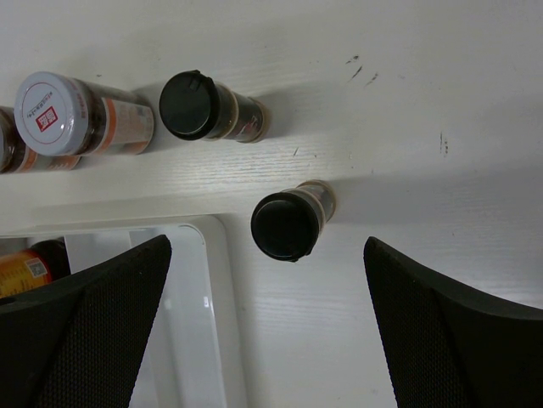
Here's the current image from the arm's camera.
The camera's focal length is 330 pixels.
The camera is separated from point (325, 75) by 27.4 cm.
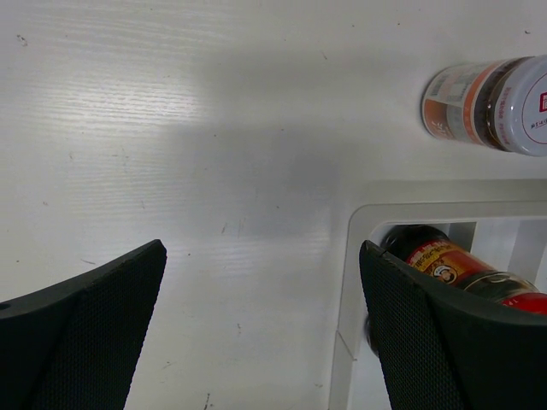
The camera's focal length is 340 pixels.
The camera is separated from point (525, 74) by 19.5 cm.
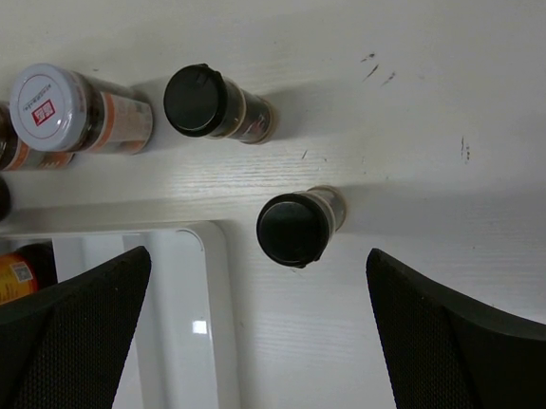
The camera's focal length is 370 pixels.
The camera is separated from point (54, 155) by 34.4 cm.
